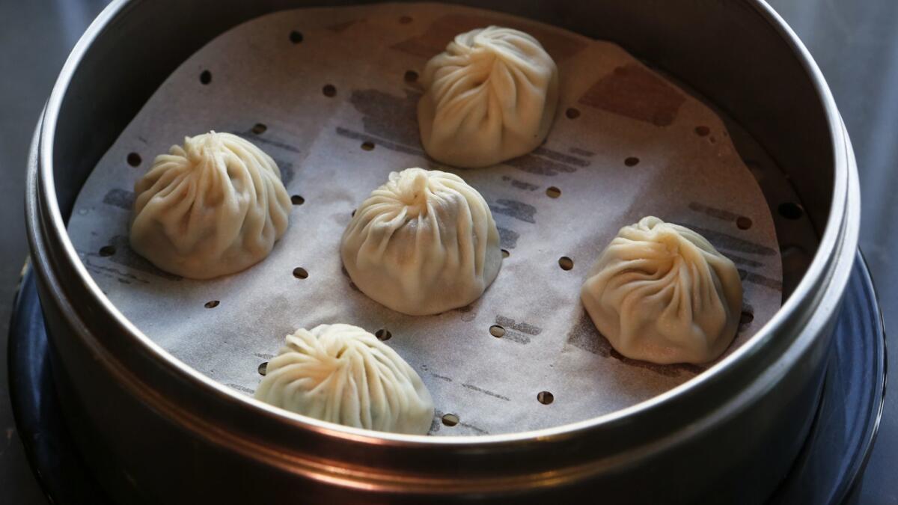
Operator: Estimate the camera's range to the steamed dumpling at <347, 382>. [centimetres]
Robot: 42.8 cm
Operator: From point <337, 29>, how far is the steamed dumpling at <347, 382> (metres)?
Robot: 0.172 m
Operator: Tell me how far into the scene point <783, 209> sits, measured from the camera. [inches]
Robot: 19.5 in
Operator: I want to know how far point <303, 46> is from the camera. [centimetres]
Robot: 55.3 cm
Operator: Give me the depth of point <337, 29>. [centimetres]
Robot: 55.9 cm
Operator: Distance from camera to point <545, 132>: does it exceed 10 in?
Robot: Yes
